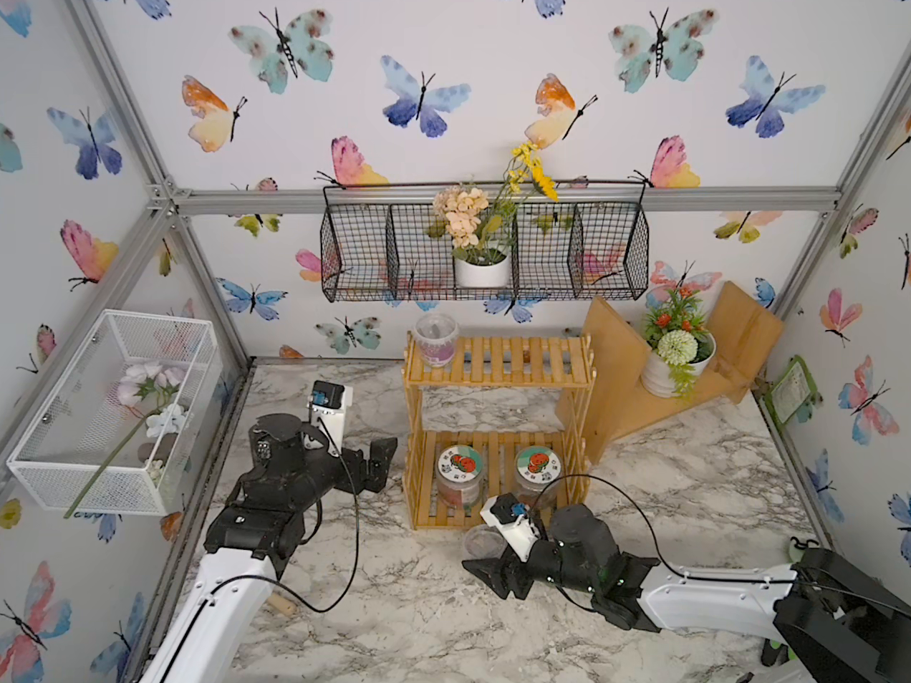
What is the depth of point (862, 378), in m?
0.93
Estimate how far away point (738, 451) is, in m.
1.08
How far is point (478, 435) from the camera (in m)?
1.09
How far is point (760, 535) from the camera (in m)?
0.96
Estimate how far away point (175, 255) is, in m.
1.01
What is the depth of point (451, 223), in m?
0.84
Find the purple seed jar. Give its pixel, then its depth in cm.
(436, 332), 80.7 cm
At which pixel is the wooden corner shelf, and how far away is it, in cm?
(611, 399), 95.5 cm
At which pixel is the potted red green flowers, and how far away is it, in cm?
(676, 331), 95.9 cm
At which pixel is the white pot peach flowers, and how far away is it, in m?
(478, 225), 0.842 m
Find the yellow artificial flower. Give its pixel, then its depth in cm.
(526, 159), 83.4 cm
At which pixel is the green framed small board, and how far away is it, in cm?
(796, 387), 112.5 cm
